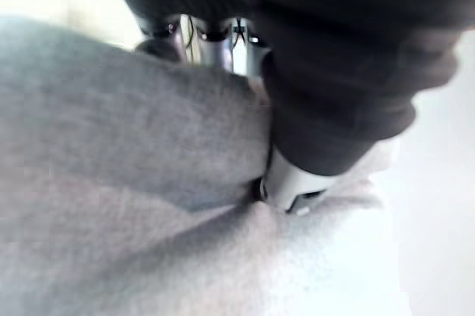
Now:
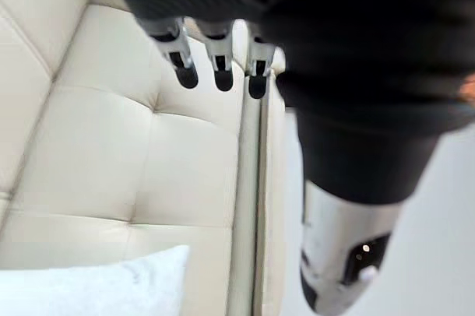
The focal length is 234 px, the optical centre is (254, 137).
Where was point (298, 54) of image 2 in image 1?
on the gripper
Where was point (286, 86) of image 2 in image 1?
on the gripper
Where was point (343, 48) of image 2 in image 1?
on the gripper
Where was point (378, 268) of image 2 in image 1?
on the gripper
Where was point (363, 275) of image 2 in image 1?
on the gripper
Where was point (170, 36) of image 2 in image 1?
on the gripper
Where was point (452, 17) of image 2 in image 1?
on the gripper
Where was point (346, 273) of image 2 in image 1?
on the gripper
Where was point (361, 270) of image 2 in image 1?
on the gripper
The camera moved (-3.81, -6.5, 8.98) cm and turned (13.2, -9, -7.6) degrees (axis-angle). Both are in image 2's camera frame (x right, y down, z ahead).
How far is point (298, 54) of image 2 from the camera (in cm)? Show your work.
Same point in image 1: it moves with the camera, so can't triangulate
Depth ≈ 5.4 cm
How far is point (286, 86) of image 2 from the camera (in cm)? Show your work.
Same point in image 1: it moves with the camera, so can't triangulate
Depth ≈ 6.1 cm
